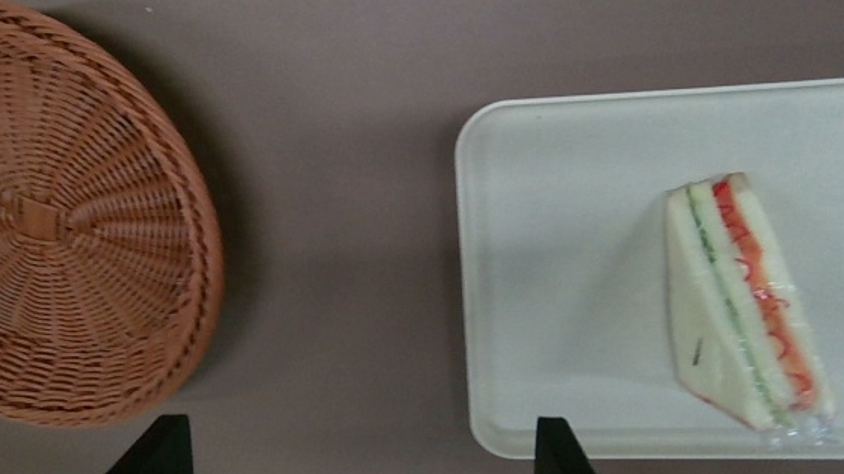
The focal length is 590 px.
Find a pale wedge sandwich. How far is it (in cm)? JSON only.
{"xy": [748, 360], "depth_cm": 30.5}
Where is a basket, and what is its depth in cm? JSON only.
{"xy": [73, 261], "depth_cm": 42.0}
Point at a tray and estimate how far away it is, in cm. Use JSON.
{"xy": [566, 175], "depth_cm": 37.2}
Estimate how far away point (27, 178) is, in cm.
40.2
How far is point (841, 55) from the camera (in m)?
0.332
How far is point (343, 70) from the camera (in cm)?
36.6
